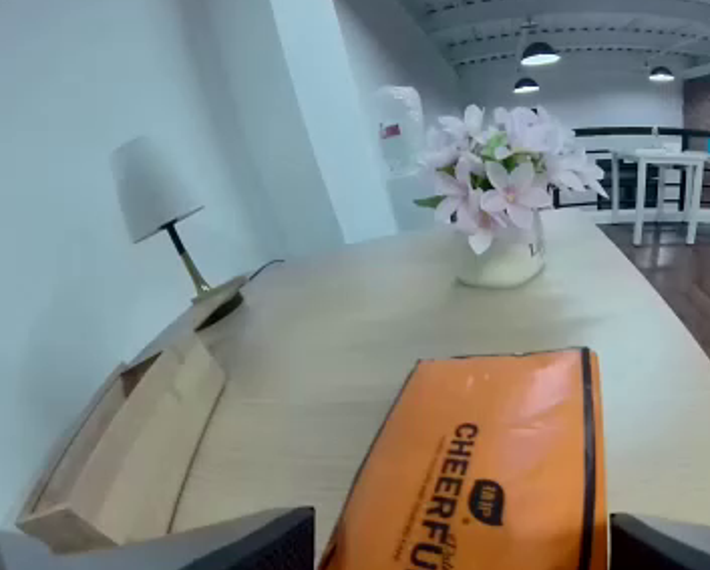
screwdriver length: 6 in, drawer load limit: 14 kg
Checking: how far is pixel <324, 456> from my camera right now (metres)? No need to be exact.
0.20
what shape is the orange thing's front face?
It's roughly rectangular.
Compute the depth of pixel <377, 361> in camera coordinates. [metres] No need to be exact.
0.28
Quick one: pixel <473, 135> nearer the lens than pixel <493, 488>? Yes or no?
no
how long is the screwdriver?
The screwdriver is 6 in long.
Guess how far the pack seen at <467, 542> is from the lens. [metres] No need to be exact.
0.06
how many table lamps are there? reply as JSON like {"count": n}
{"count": 1}
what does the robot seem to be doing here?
It seems to be picking up or placing the orange pack on the table.
